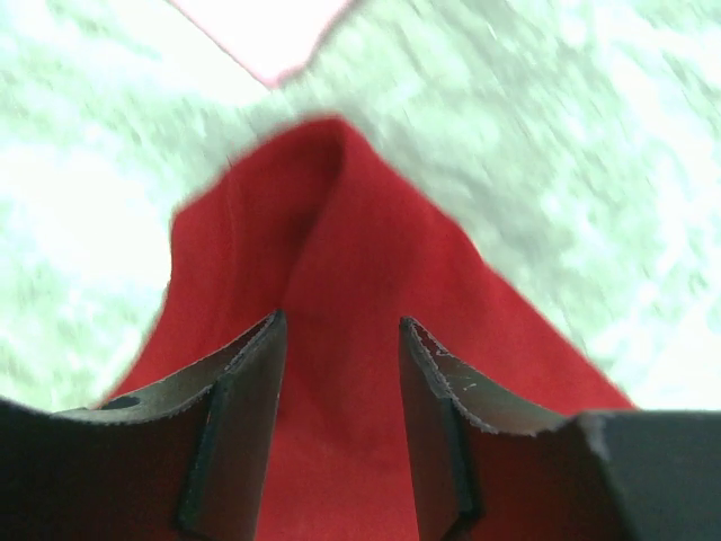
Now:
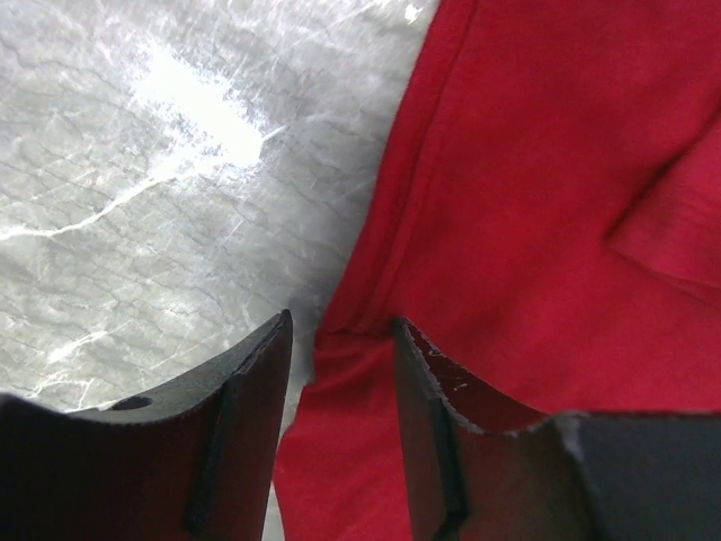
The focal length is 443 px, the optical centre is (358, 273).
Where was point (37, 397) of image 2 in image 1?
out of view
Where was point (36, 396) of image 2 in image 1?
out of view
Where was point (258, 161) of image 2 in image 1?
out of view
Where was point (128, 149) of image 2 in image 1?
out of view
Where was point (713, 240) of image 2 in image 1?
out of view
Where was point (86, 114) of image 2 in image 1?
out of view
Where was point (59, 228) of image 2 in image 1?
out of view
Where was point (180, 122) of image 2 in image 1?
out of view
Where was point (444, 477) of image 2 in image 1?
on the gripper
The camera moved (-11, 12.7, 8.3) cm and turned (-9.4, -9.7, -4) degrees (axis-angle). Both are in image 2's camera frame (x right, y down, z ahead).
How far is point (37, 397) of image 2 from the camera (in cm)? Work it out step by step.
Match in image 1: out of view, so can't triangulate
Estimated depth ≈ 17.1 cm
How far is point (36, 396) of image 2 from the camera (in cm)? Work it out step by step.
Match in image 1: out of view, so can't triangulate
Estimated depth ≈ 17.1 cm
